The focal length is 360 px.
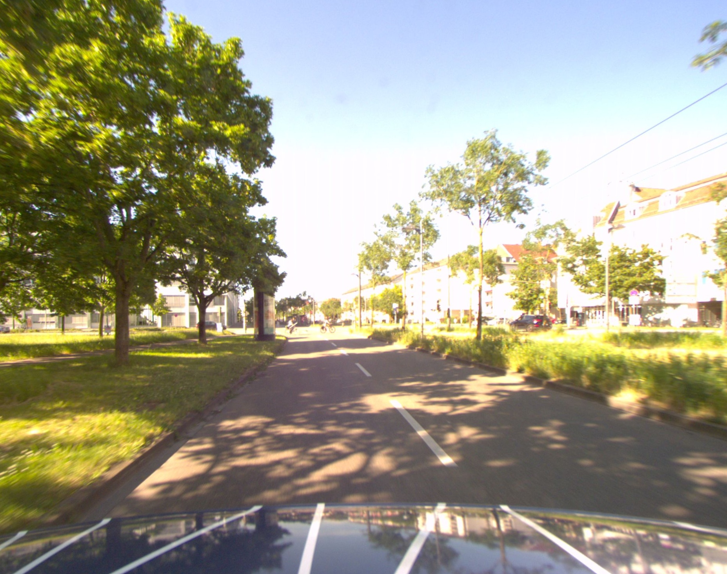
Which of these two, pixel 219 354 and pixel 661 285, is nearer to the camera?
pixel 219 354

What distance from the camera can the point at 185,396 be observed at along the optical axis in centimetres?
652

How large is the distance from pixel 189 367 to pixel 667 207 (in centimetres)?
5761

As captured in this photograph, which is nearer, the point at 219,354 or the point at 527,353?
the point at 527,353

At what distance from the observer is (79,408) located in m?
5.48

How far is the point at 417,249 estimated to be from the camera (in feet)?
70.6

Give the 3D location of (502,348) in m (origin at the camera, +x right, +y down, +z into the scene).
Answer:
(3.91, 1.83, 10.73)

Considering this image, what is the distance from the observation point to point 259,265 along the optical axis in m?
20.7

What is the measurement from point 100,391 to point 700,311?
57601mm

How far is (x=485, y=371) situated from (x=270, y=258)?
1360 centimetres

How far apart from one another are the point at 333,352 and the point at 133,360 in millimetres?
9091

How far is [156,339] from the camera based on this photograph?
22.0m

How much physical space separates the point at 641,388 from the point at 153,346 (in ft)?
69.9

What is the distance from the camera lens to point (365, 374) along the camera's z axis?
10457 mm

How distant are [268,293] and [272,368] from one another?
9.16 meters

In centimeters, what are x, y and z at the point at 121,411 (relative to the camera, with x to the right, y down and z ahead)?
(-412, 210, 542)

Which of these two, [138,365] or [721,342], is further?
[721,342]

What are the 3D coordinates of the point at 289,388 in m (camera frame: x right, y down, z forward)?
(-1.88, 2.53, 8.51)

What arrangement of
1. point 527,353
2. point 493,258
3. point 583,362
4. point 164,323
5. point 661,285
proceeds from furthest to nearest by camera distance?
point 164,323 → point 661,285 → point 493,258 → point 527,353 → point 583,362

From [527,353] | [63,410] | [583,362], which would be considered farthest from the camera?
[527,353]

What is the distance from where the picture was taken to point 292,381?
9.45m

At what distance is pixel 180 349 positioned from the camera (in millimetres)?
17327

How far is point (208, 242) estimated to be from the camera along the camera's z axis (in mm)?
7730
